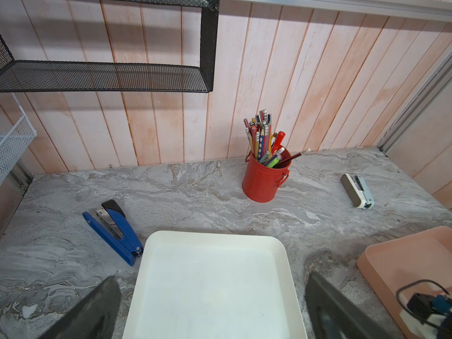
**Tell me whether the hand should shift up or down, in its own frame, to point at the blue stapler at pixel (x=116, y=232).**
down

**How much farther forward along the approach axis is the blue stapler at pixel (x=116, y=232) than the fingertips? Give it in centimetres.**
about 22.5 cm

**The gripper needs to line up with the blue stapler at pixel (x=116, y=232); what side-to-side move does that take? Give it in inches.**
left: 7.5 in

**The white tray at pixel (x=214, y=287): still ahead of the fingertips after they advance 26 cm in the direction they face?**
no

